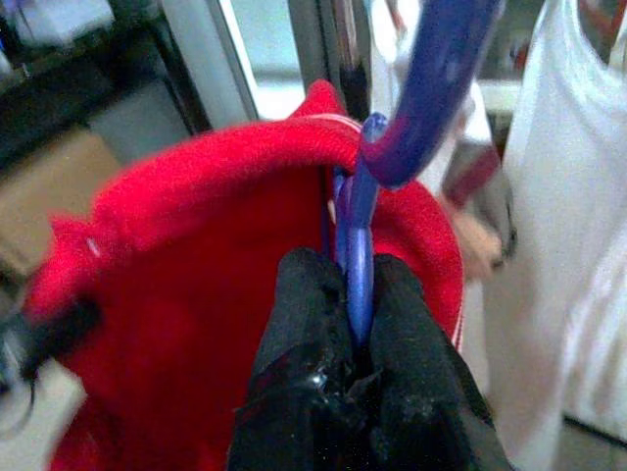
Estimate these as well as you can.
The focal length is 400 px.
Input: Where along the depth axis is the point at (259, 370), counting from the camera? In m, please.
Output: 0.061 m.
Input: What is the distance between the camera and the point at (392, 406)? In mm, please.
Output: The camera is 57 mm from the point at (392, 406).
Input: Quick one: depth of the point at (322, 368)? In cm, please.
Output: The camera is 5.8 cm from the point at (322, 368).
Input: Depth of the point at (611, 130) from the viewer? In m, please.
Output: The point at (611, 130) sits about 0.276 m away.
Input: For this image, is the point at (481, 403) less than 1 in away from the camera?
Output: no
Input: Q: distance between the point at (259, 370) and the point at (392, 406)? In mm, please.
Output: It comes to 21 mm.
